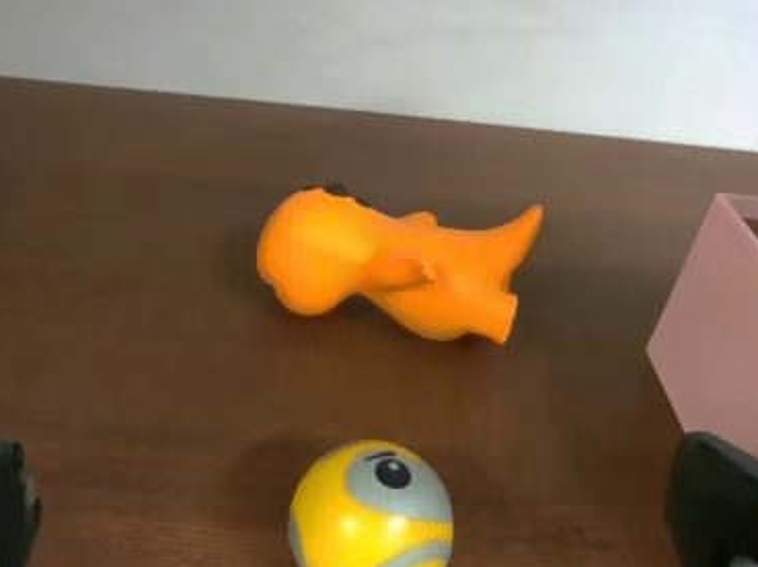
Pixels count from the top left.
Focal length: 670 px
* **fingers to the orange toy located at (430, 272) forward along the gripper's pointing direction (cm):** 21.0
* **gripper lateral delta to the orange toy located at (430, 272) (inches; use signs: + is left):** -1.4
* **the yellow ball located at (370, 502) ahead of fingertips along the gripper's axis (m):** 0.088
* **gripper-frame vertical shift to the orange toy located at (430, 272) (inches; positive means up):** -3.3
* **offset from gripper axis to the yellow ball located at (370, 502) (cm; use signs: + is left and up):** -0.5, -10.3
